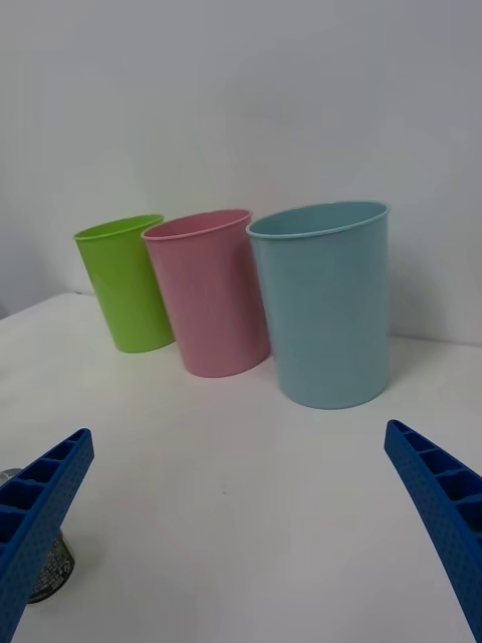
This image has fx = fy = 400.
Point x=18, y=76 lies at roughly 85.4 centimetres from the camera.
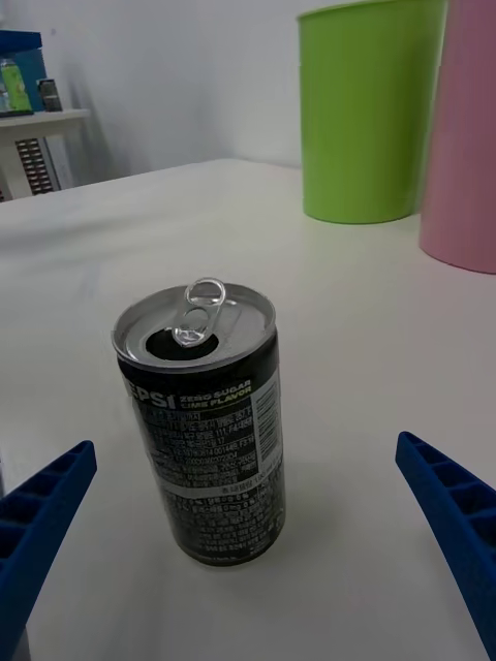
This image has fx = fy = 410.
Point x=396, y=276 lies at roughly 37.5 centimetres from the camera.
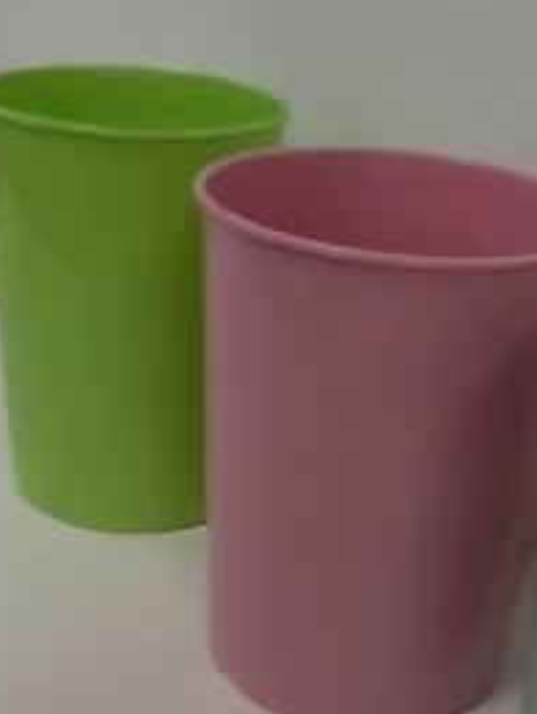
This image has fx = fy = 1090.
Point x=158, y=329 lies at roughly 56.6 centimetres from the camera.
